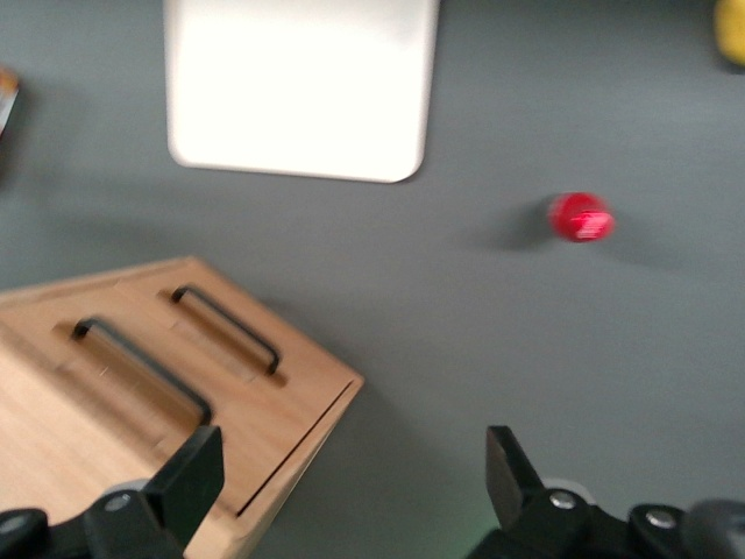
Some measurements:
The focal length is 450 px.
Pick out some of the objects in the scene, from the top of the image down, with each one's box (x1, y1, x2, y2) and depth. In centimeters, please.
white tray: [164, 0, 439, 183]; 60.4 cm
red ball: [548, 192, 615, 242]; 41.6 cm
wooden box: [0, 257, 363, 559]; 41.3 cm

